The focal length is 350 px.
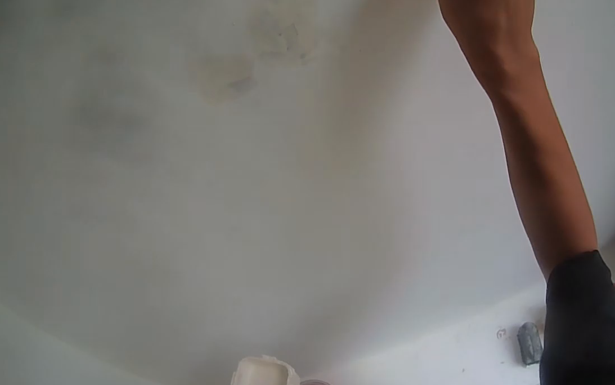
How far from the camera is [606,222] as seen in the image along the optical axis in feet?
2.487

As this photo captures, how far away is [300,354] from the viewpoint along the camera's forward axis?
841mm

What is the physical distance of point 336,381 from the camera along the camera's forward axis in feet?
2.956

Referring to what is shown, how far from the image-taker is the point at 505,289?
0.805 m

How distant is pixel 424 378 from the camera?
819mm

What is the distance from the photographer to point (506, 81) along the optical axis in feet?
0.677

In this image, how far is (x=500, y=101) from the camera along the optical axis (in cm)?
22.0

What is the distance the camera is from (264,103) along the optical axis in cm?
35.2

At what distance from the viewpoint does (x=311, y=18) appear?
29.2 cm
